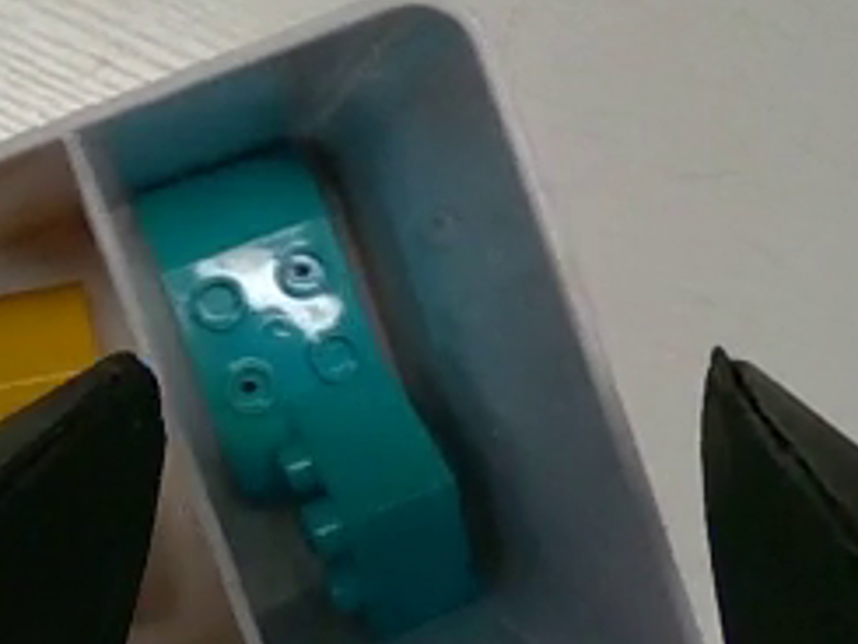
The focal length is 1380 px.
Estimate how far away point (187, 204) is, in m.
0.19
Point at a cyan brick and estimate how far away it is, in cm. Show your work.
Pixel: (306, 393)
Edge pixels: (208, 170), (409, 628)
Apparent size = sqrt((409 - 208)**2 + (628 - 170)**2) = 500 px
Real size ~ 7.3 cm
Distance from the camera = focal length * real size / apparent size = 1380 * 7.3 / 500 = 20.1 cm
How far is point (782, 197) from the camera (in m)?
0.32
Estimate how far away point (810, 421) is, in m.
0.12
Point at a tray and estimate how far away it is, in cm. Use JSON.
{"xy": [576, 428], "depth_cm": 17.2}
